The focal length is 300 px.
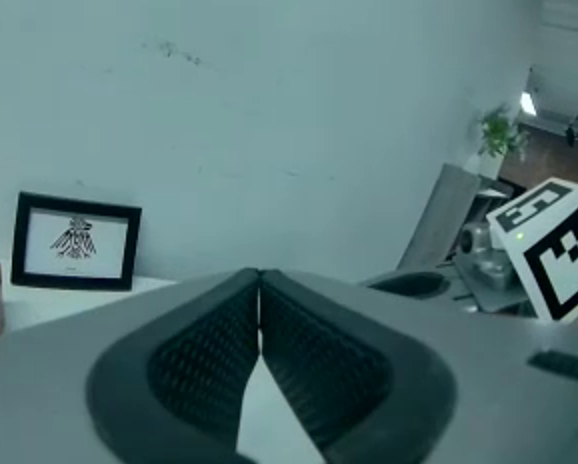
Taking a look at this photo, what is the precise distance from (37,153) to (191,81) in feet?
0.687

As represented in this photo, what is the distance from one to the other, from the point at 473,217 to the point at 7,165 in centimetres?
133.0

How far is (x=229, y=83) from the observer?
366mm

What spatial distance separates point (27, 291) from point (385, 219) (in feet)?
2.682

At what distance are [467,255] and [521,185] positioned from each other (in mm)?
5040

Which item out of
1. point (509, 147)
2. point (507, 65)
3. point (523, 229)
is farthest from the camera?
point (507, 65)

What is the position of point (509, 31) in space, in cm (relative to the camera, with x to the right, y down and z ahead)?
(96.1, -74.1, 94.2)

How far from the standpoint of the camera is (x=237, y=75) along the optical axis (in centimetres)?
36.5

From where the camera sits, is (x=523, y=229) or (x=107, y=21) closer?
(x=523, y=229)

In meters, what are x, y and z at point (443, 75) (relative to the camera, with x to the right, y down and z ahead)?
(0.440, -0.398, 0.717)

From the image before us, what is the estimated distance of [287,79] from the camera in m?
0.418

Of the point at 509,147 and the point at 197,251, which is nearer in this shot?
the point at 197,251

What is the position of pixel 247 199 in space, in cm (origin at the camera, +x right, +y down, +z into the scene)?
(-6.9, -5.3, 50.2)

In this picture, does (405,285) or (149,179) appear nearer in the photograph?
(405,285)

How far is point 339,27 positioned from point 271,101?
0.597 feet

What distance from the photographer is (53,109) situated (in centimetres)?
25.2

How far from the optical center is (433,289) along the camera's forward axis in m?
0.242

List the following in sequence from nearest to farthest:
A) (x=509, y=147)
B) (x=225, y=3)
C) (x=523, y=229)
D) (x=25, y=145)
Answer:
(x=523, y=229) < (x=25, y=145) < (x=225, y=3) < (x=509, y=147)

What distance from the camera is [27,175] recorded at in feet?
0.898

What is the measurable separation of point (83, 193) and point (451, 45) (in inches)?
35.92

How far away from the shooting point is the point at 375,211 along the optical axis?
0.803m

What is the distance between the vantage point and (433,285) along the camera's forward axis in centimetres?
24.2

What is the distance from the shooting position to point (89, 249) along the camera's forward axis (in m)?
0.346
